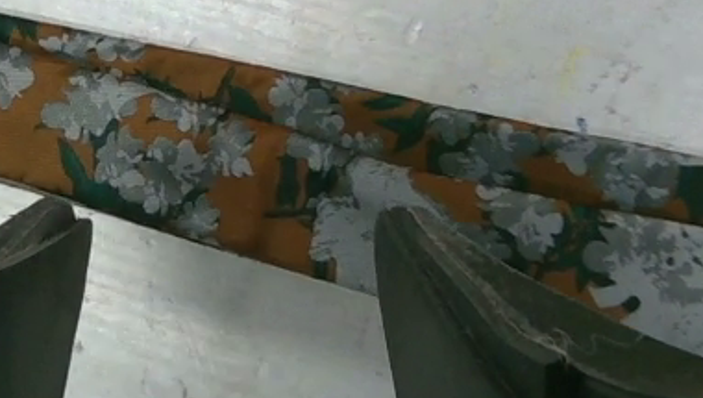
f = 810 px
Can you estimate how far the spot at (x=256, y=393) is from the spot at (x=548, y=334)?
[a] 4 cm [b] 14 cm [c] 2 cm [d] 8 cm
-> b
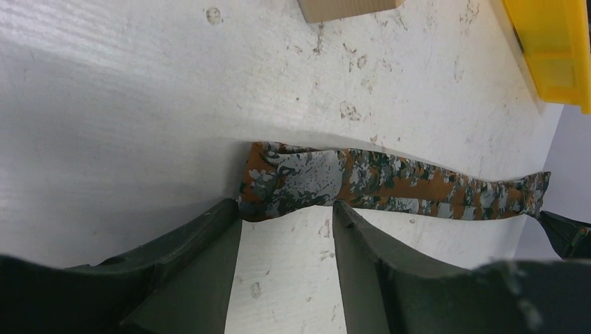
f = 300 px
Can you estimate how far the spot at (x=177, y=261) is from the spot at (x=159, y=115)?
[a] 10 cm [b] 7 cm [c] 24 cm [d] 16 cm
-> b
